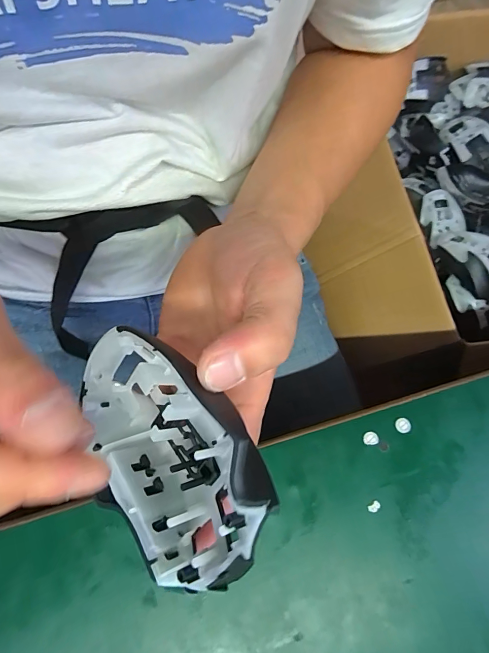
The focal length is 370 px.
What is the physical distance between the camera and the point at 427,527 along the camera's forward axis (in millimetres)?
247

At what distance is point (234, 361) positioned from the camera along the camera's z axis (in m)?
0.142

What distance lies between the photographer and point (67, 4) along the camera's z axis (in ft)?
0.619

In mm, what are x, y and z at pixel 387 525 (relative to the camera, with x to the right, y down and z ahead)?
(94, 132, 246)

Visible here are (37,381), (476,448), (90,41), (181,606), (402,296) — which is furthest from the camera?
(402,296)

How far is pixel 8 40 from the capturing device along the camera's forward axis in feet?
0.643

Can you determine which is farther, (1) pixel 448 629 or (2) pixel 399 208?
(2) pixel 399 208

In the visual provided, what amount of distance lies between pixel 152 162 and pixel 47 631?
0.981 feet

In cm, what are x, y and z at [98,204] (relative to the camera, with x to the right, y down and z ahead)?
(-9.9, -8.3, 25.4)

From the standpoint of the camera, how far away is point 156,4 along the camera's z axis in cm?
18.9

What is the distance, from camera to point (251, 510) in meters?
0.125

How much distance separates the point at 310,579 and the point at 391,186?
446 millimetres

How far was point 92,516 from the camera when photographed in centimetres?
24.3

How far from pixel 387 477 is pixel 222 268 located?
18.5cm

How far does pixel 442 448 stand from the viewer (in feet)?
0.860

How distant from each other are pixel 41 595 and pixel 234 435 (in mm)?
202

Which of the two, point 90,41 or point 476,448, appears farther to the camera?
point 476,448

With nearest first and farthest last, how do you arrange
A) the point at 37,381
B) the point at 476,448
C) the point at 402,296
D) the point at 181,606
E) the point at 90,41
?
the point at 37,381
the point at 90,41
the point at 181,606
the point at 476,448
the point at 402,296

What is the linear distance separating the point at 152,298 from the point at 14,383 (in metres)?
0.222

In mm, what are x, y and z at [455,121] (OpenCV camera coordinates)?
(321, -312, 566)

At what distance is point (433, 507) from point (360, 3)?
1.087 ft

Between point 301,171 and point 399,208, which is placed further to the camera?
point 399,208

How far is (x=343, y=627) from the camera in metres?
0.227
